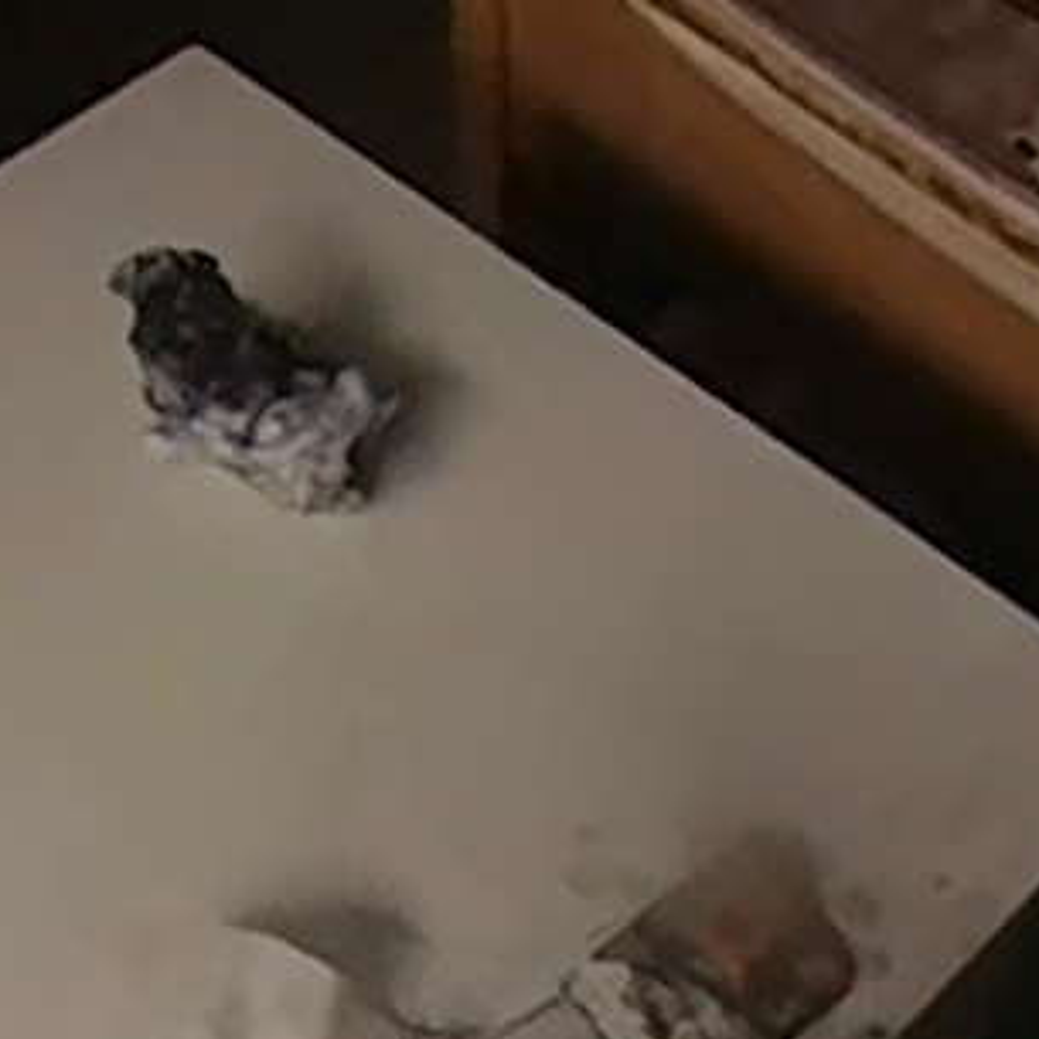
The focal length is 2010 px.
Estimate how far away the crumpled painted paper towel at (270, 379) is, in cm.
54.0
